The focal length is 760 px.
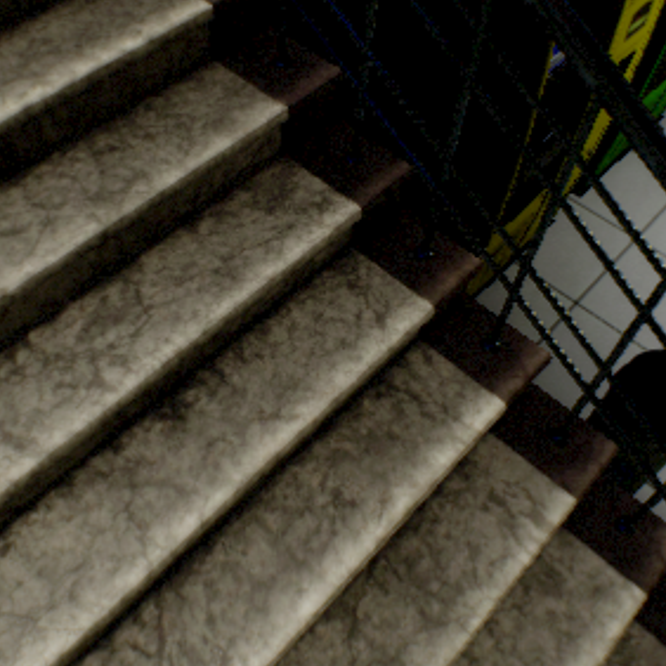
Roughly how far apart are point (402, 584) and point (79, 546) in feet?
2.78

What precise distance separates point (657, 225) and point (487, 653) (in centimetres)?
220

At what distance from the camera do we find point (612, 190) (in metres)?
3.63

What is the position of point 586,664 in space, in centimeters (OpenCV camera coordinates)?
(67, 88, 217)

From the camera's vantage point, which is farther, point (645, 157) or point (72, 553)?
point (72, 553)

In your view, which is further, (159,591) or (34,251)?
(159,591)

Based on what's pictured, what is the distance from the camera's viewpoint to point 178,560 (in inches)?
73.2

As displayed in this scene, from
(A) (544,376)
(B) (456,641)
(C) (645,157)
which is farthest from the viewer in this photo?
(A) (544,376)

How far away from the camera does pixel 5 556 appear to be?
1.67 metres

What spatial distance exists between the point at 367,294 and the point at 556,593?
1.00 metres

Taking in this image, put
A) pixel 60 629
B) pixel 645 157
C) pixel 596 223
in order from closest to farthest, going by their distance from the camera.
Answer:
1. pixel 645 157
2. pixel 60 629
3. pixel 596 223

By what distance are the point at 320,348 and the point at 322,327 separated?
7 cm

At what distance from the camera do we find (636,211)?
11.7ft

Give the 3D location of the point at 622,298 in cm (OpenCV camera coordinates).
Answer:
(121, -16, 329)

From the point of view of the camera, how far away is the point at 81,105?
1.85 m

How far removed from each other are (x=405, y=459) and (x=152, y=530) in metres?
0.69

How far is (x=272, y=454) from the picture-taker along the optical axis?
72.8 inches

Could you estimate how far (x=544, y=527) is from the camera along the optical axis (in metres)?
2.17

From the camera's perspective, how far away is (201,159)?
188 cm

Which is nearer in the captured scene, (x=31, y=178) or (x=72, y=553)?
(x=72, y=553)

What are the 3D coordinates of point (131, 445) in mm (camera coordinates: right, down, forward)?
(-496, 267, 1833)

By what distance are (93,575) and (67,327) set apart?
57 cm

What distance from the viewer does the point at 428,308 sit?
211 centimetres
